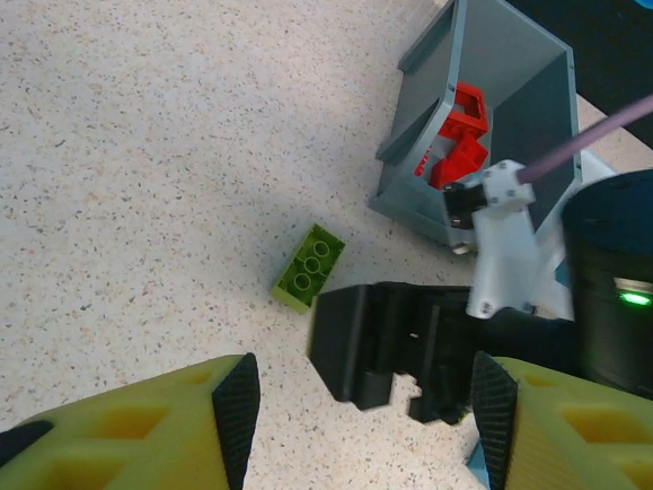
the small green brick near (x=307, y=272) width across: 0.030 m.
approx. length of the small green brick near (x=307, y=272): 0.065 m.
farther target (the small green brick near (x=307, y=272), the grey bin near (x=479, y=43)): The grey bin.
